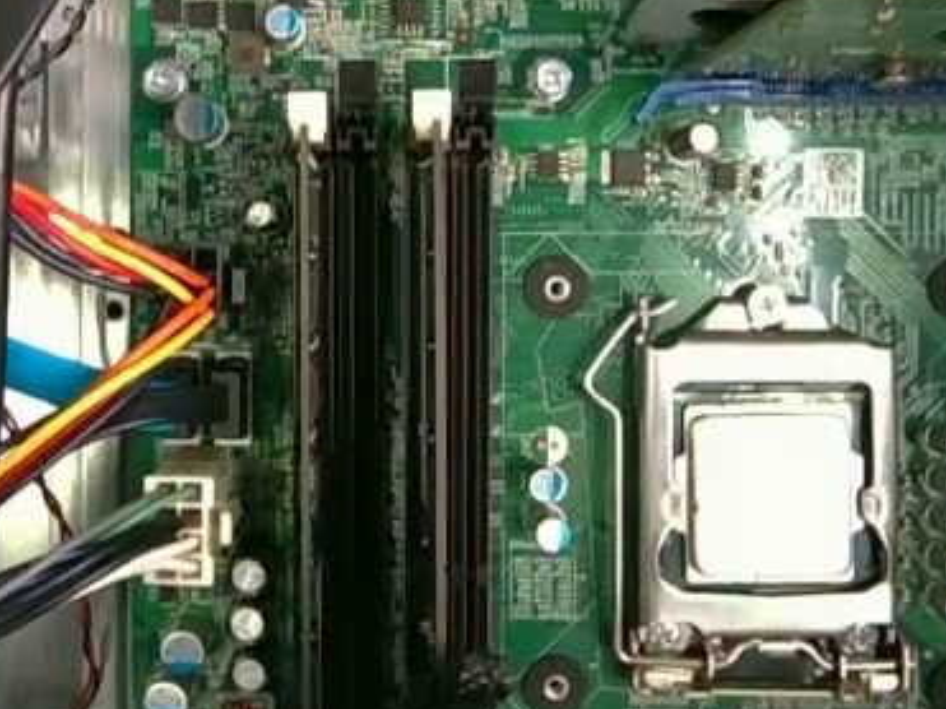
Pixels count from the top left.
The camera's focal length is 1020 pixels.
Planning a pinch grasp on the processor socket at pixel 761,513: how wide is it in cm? That'd be about 4.7 cm.
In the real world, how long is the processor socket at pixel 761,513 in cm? It's 7.2 cm long.
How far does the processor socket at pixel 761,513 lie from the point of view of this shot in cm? Roughly 18.1 cm.
